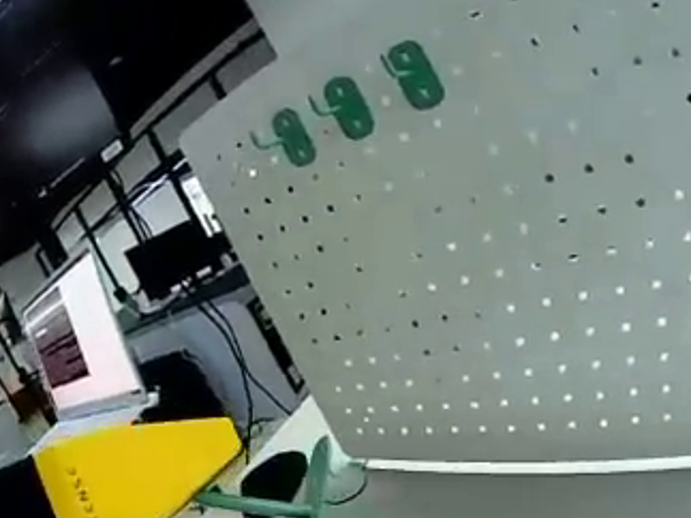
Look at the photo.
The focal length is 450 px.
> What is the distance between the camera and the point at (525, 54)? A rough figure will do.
23 cm
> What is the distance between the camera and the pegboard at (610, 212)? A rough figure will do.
24 cm
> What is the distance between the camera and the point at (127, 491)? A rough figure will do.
8 cm
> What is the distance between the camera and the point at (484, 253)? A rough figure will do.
29 cm
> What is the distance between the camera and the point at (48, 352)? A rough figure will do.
69 cm
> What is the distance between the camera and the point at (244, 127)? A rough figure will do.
34 cm
